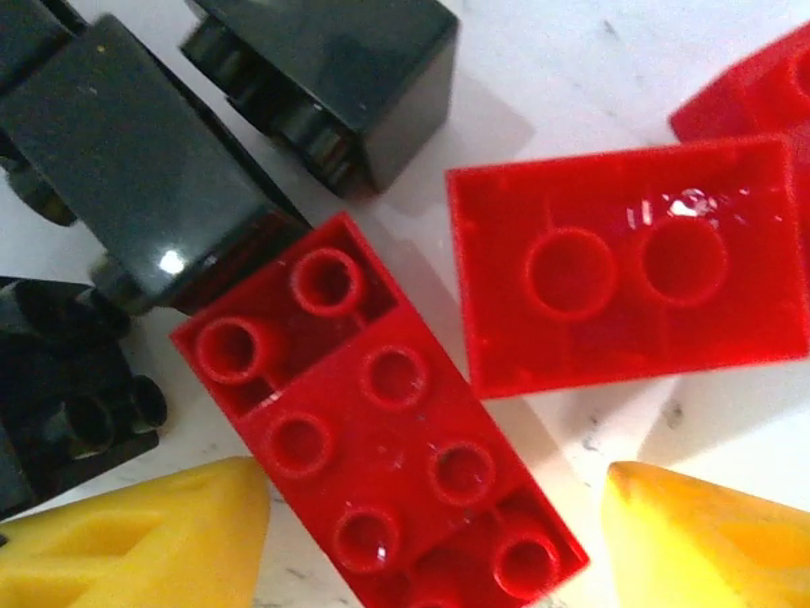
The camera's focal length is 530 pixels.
Query: Homework: in the wrist camera image, how far above or below the gripper axis is the red eight-stud lego at (384, 445) in cm?
Result: Moving 2.3 cm up aligns it.
Query: Sideways distance, fingertips to the red eight-stud lego at (384, 445) in cm?
Result: From here, 0.7 cm left.
